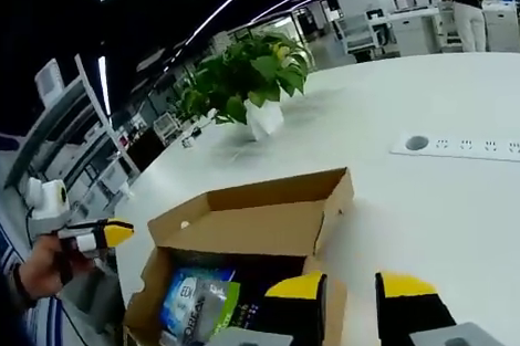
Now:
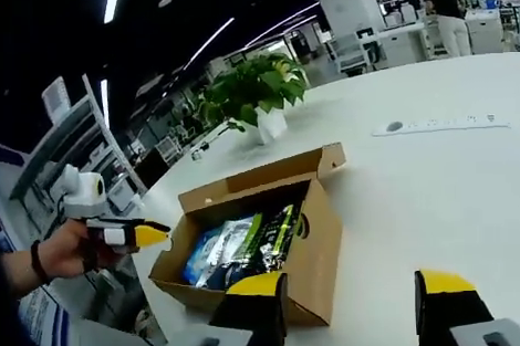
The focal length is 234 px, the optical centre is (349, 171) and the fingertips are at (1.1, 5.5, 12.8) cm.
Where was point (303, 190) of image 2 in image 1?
[295, 265]
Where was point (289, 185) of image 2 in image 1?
[273, 251]
